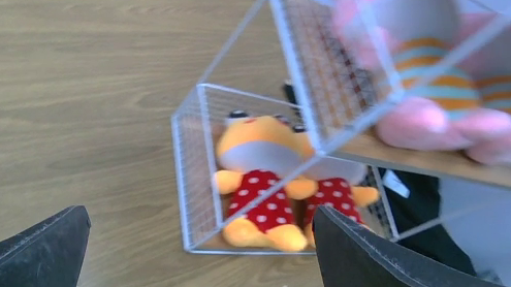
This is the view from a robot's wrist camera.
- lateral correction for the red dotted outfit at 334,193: right
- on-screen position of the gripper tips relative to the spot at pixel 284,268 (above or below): above
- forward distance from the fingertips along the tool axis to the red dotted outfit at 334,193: 24.1 centimetres
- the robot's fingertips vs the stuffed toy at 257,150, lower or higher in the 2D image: lower
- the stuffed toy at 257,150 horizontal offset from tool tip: right 5.9 centimetres
